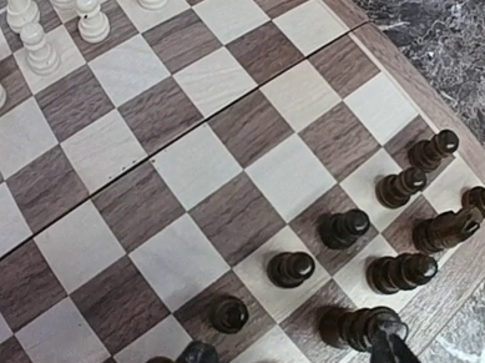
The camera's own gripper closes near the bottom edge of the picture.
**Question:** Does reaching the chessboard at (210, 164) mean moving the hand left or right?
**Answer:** left

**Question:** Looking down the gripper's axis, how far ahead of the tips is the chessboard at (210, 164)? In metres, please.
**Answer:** 0.098 metres

